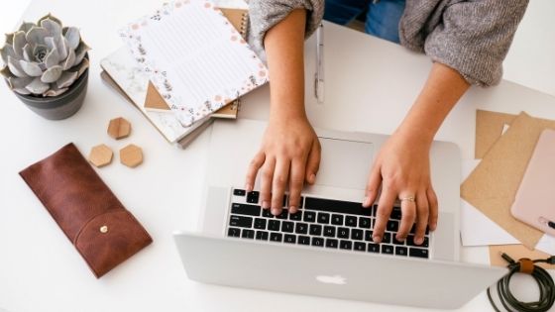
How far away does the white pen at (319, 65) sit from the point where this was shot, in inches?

46.7 inches

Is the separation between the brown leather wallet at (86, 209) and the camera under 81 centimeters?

no

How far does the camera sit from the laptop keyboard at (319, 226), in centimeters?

103.9 centimeters

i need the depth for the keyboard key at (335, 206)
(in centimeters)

105.4 centimeters

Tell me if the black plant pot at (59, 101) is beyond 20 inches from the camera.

yes

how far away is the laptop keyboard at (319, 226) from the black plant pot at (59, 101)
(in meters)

0.399 meters

